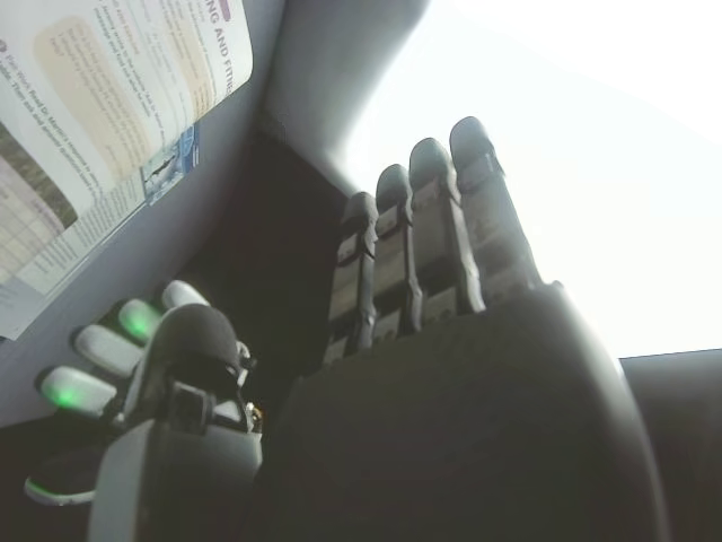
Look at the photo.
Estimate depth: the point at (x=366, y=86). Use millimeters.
~513 mm

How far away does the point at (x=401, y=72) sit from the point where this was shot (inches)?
~19 in

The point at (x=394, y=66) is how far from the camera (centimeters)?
~47 cm

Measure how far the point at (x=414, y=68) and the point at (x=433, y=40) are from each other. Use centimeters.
~4 cm

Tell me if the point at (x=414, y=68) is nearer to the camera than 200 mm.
no

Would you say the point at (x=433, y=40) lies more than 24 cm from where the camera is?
yes

